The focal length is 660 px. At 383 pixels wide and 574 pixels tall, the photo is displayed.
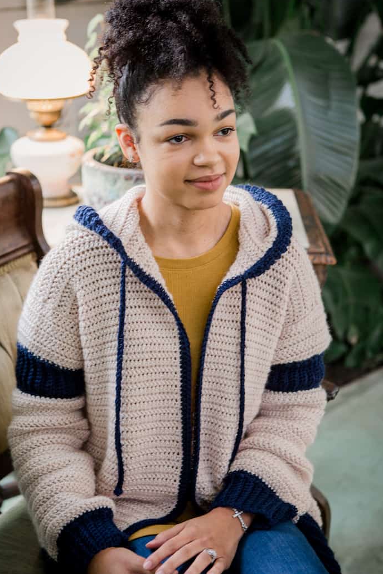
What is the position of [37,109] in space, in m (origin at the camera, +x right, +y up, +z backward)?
(-0.37, 0.42, -1.56)

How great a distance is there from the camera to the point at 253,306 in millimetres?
1034

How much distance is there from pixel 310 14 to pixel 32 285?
1.95 m

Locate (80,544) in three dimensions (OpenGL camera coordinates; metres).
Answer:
(-0.16, -0.37, -0.93)

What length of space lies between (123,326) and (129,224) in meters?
0.16

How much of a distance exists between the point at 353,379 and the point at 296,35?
1359 mm

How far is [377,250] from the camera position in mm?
2528

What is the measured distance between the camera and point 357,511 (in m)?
1.96

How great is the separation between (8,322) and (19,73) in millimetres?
577

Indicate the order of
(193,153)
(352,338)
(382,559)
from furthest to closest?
(352,338)
(382,559)
(193,153)

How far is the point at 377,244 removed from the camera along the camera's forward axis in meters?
2.52

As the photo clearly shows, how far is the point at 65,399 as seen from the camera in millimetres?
1025

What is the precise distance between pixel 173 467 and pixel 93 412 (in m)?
0.15

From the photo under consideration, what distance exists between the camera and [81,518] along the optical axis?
0.95 metres

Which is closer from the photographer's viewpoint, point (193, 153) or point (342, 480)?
point (193, 153)

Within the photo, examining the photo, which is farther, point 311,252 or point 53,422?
point 311,252

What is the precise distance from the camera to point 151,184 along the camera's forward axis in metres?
0.99

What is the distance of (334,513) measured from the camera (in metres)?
1.95

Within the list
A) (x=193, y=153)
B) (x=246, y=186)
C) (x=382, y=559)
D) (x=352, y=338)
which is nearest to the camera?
(x=193, y=153)

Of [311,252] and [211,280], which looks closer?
[211,280]

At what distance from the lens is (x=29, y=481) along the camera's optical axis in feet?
3.27

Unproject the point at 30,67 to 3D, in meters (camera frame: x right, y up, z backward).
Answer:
(-0.35, 0.48, -1.42)

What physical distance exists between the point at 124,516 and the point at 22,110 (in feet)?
4.25
